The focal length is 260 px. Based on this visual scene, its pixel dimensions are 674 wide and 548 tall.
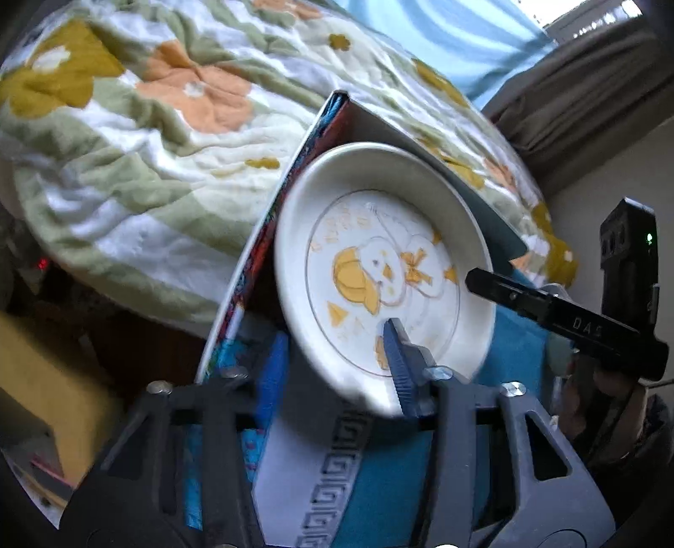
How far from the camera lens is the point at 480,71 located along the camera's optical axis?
91.2 cm

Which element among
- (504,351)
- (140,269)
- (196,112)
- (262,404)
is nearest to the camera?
(262,404)

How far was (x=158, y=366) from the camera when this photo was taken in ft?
1.95

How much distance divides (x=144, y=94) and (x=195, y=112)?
0.343ft

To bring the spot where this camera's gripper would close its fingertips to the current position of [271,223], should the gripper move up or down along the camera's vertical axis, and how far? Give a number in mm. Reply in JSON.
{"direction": "up", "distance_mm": 50}

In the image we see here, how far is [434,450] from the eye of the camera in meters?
0.05

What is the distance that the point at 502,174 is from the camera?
2.465 ft

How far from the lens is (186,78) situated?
13.58 inches

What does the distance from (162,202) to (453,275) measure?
337mm

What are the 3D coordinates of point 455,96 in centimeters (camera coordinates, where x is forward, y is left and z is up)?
(73.8, -42.8, 58.6)

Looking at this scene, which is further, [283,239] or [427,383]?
[283,239]

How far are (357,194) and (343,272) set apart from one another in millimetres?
58

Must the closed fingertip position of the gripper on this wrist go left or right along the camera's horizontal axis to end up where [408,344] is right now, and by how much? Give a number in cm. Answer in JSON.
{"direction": "right", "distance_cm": 2.9}

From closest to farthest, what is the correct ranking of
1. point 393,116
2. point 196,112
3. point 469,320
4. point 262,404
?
point 262,404, point 469,320, point 196,112, point 393,116

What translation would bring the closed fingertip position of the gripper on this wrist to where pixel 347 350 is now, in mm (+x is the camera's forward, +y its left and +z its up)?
(13, -6, -19)

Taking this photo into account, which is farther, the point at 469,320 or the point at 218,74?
the point at 218,74

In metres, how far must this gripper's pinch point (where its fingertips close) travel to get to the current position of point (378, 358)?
0.04

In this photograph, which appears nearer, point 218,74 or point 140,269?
point 140,269

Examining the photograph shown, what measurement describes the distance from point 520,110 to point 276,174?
4.303 feet

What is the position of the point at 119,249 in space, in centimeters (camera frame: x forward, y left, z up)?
(23.8, 26.8, 1.1)

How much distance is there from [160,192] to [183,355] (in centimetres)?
58.1

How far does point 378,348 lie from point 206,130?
15.53 inches

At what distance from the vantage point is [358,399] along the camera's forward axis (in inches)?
4.33

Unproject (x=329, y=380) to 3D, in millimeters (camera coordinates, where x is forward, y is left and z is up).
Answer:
(105, 3, -54)

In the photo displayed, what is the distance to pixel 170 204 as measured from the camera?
0.27 meters

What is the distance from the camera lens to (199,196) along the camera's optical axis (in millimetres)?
291

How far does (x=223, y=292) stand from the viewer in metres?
0.31
